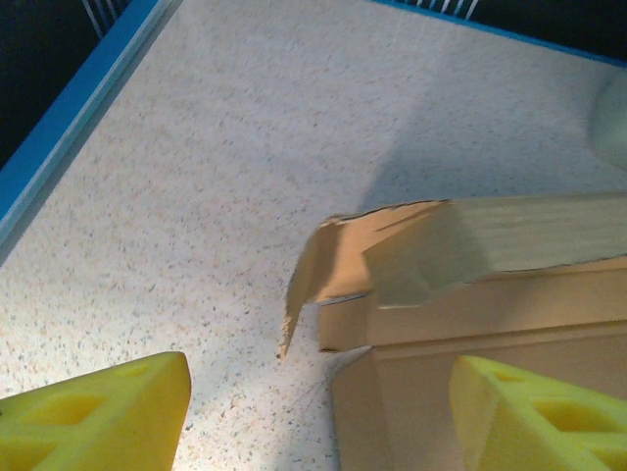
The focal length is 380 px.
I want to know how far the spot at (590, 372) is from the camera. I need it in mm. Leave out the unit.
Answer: 338
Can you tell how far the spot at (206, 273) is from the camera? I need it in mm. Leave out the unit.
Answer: 345
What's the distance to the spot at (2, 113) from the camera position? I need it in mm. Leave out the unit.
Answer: 367
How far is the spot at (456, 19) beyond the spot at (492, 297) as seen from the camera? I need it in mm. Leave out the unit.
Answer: 204
